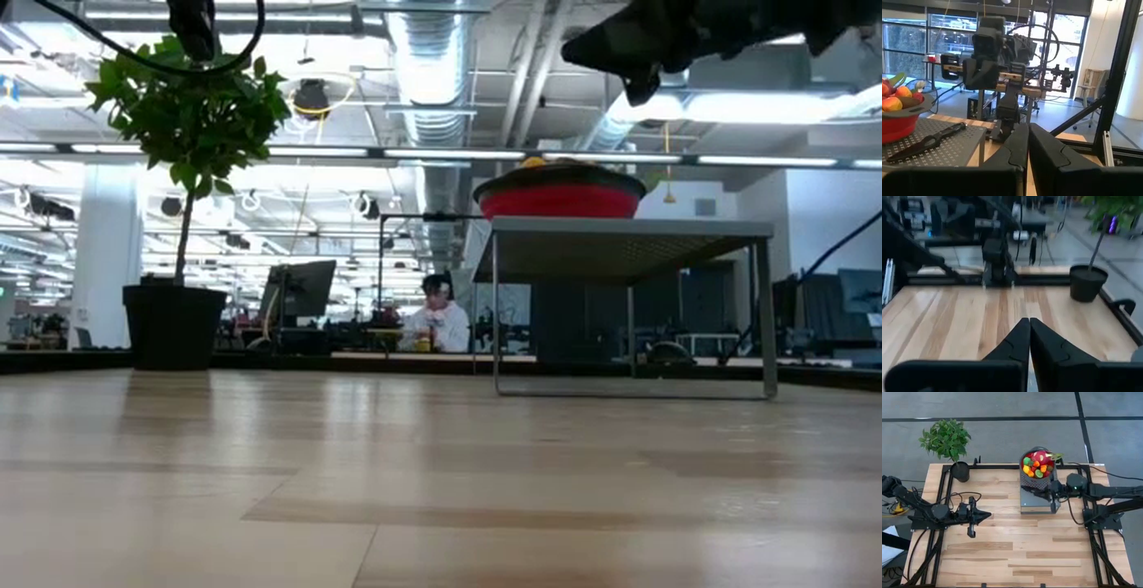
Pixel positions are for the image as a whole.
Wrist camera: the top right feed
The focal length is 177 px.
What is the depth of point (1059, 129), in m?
0.68
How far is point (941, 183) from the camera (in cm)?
3.5
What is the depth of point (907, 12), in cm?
443.8
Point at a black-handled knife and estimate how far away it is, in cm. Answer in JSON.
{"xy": [928, 143], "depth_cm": 34.6}
